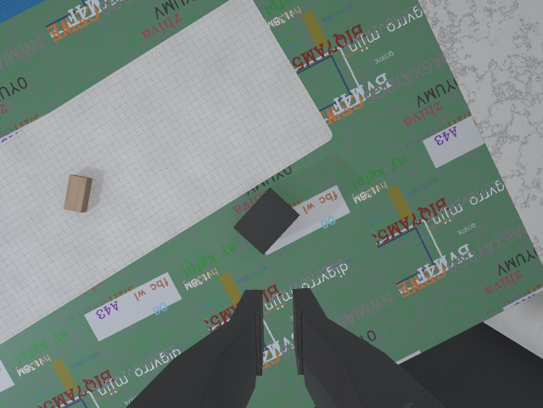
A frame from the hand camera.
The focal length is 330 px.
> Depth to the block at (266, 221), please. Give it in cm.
The depth is 38.1 centimeters.
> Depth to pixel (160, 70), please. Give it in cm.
The depth is 42.3 centimeters.
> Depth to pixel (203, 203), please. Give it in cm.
The depth is 43.2 centimeters.
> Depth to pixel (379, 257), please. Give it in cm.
The depth is 44.1 centimeters.
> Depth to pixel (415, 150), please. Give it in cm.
The depth is 43.4 centimeters.
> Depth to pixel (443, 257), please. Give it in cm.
The depth is 44.2 centimeters.
